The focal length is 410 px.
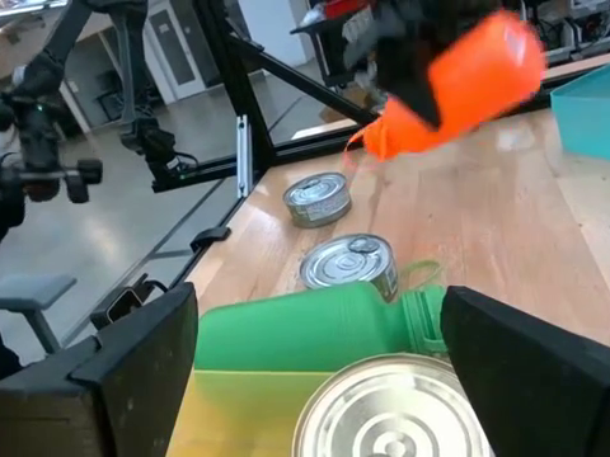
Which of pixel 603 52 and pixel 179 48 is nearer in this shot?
pixel 603 52

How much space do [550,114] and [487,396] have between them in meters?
0.599

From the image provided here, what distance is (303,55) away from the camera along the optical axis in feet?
15.970

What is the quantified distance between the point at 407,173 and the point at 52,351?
80.0cm

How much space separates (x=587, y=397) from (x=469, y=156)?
20.81 inches

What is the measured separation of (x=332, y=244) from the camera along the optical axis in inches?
16.03

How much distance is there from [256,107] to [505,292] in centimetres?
52.3

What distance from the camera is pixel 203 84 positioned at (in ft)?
17.044

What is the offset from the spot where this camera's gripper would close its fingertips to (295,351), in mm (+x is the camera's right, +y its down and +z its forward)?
(-10, 60, 154)

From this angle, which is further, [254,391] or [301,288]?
[301,288]

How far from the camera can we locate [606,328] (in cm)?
27.6

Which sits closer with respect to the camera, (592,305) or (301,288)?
(592,305)

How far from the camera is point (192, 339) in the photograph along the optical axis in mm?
97

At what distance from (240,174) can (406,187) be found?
0.292 meters

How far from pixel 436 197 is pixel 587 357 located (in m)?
0.434

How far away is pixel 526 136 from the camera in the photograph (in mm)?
545

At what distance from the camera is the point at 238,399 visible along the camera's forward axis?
0.268 metres

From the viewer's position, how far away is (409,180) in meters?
0.543

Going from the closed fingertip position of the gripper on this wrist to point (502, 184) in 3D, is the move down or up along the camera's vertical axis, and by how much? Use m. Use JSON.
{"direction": "up", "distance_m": 0.067}

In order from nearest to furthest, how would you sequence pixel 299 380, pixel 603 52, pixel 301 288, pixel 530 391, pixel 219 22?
pixel 530 391 < pixel 299 380 < pixel 301 288 < pixel 219 22 < pixel 603 52

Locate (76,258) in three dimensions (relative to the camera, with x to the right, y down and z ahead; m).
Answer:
(-1.753, 0.229, 3.009)

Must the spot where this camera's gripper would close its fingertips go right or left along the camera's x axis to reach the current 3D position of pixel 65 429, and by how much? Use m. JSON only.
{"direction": "left", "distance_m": 0.033}

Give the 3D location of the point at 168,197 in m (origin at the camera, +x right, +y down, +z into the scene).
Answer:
(-1.212, -0.275, 3.539)

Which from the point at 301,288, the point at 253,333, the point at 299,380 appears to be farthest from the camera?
the point at 301,288

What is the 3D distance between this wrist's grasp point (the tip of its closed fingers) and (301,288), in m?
0.309

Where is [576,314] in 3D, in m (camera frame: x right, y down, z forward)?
(0.185, 0.059, 0.291)

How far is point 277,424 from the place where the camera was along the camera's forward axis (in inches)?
10.65
